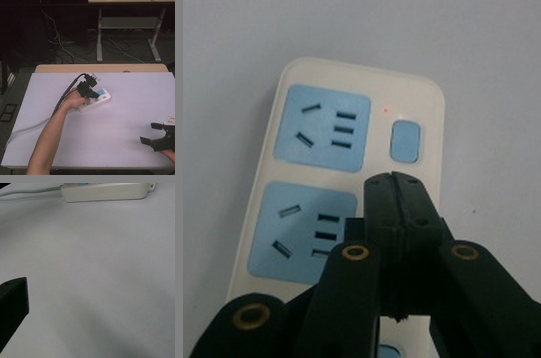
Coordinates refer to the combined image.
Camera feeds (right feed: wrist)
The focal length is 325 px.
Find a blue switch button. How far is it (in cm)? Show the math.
Position in the image: (406, 139)
Edge pixels: (405, 121), (405, 163)
Size in the image = 163 - 121 = 42 px
Physical size ~ 1.8 cm
Depth = focal length * physical size / size in the image = 325 * 1.8 / 42 = 13.9 cm
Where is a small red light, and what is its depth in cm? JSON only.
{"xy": [386, 109], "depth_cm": 13.3}
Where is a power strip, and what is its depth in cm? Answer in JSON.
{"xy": [343, 157], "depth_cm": 12.5}
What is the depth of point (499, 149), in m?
0.167
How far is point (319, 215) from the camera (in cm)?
11.8
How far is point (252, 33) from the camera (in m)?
0.172
